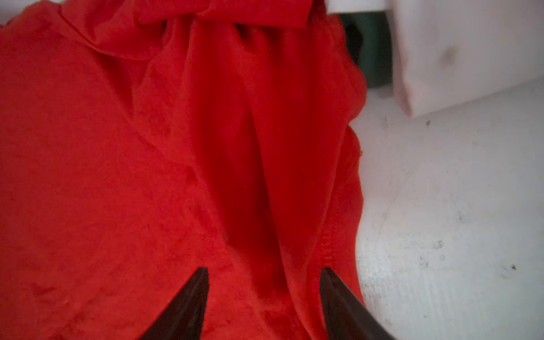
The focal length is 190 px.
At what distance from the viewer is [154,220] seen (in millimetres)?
167

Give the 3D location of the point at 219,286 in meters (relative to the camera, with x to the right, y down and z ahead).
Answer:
(-0.035, 0.091, 0.158)

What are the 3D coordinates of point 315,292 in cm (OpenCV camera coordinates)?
(3.7, 7.8, 12.9)

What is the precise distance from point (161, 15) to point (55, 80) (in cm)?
14.7

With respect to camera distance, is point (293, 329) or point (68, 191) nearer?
point (293, 329)

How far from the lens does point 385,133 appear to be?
5.11 inches

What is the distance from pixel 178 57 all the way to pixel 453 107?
18.3 cm

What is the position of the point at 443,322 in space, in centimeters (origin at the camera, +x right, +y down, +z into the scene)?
(12.1, 9.5, 12.7)

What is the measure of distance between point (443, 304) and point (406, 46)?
6.01 inches

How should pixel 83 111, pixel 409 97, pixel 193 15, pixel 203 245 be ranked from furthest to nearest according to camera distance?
pixel 83 111, pixel 203 245, pixel 193 15, pixel 409 97

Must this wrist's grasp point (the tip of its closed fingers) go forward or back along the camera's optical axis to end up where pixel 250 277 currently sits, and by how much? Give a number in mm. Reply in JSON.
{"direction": "forward", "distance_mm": 41}

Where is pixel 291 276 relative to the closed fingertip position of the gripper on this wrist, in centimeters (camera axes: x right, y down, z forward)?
(2.0, 1.4, 2.8)

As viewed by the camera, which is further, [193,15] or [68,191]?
[68,191]

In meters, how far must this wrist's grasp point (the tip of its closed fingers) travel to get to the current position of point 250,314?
0.084

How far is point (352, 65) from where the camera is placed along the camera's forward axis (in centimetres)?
11.7

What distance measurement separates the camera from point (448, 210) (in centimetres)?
12.4

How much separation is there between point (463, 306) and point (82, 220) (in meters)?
0.312

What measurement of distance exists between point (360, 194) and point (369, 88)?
68mm

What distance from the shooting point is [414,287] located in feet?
0.426

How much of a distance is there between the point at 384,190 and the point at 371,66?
0.076m

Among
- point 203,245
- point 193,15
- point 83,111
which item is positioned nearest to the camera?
point 193,15

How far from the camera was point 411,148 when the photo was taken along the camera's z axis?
127 millimetres

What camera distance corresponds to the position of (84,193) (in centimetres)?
18.2

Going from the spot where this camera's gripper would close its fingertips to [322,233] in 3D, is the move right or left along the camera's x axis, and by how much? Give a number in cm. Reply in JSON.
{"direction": "right", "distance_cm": 4.3}

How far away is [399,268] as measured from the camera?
5.17 inches

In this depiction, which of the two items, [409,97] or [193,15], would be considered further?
[193,15]

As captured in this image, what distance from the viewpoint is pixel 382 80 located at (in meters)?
0.123
